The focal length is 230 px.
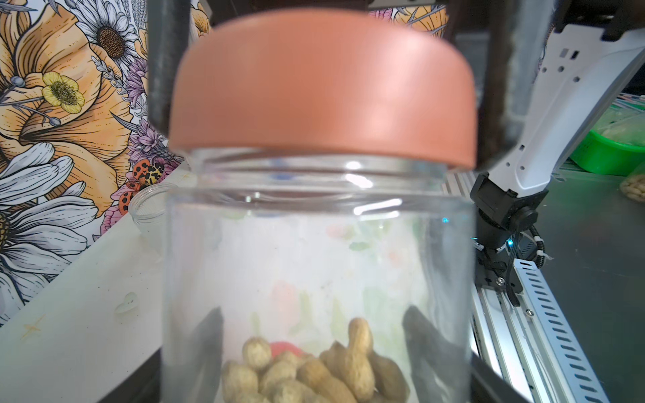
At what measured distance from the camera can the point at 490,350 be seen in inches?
12.62

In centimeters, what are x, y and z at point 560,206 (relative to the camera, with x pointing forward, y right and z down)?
(52.2, 56.7, 2.5)

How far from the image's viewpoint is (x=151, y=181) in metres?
0.608

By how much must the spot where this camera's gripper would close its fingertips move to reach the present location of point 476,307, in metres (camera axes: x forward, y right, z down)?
(0.269, 0.259, 0.119)

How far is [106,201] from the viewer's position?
19.78 inches

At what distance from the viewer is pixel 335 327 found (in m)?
0.079

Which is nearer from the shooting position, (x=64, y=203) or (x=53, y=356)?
(x=53, y=356)

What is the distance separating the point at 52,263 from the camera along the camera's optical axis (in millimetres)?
423

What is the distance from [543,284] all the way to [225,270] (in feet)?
1.762

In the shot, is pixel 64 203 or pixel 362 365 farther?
pixel 64 203

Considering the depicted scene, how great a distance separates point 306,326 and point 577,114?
37.3 cm

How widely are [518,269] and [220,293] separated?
52.5 cm

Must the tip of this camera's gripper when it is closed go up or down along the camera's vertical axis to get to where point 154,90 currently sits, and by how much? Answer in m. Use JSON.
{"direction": "up", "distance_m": 0.079}

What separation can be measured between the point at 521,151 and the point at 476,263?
0.207m

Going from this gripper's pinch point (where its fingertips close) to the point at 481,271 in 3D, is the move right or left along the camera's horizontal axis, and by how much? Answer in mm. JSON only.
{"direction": "right", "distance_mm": 295}

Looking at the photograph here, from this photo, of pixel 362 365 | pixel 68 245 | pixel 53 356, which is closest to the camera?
pixel 362 365

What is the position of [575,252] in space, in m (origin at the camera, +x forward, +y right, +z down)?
(0.432, 0.497, 0.103)

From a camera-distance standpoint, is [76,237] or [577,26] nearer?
[577,26]

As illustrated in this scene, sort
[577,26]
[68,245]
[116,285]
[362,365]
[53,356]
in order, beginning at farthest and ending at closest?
[68,245] > [116,285] > [53,356] > [577,26] > [362,365]

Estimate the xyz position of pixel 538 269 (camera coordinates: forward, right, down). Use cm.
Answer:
(40.8, 40.2, 12.6)

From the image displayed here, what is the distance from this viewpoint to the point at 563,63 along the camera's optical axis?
236 mm

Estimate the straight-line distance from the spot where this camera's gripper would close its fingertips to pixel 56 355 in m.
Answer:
0.476

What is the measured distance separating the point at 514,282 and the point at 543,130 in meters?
0.244

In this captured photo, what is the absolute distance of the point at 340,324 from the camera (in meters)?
0.082

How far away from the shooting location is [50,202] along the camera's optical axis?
410 millimetres

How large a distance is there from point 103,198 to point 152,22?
601 millimetres

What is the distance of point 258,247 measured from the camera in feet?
0.259
